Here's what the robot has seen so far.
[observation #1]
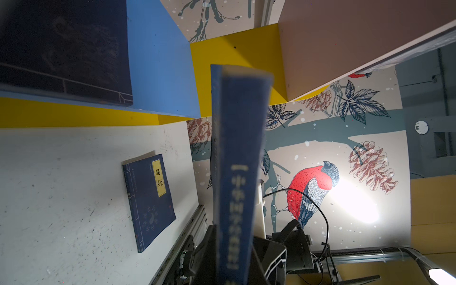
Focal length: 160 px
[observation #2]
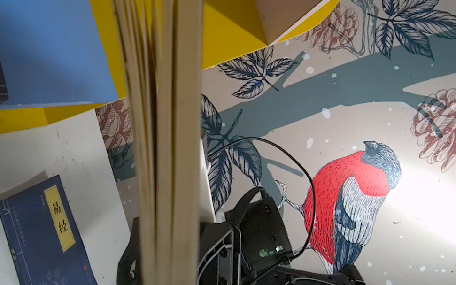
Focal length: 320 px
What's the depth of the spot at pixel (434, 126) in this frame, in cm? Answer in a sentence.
It's roughly 82.8 cm from the lens.
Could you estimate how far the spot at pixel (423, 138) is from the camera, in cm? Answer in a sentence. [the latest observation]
Its depth is about 83.2 cm.
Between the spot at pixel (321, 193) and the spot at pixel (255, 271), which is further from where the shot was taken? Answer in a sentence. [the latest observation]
The spot at pixel (321, 193) is farther.
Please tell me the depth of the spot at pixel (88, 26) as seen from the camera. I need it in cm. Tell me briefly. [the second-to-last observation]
Depth: 13.0 cm.
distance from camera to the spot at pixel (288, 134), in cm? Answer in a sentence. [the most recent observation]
The spot at pixel (288, 134) sits about 82.6 cm away.
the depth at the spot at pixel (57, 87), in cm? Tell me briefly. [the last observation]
29.0 cm, roughly.
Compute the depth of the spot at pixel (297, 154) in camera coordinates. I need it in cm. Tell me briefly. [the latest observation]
Somewhere near 83.2 cm.
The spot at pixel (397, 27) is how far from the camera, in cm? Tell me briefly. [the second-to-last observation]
Looks like 12.5 cm.
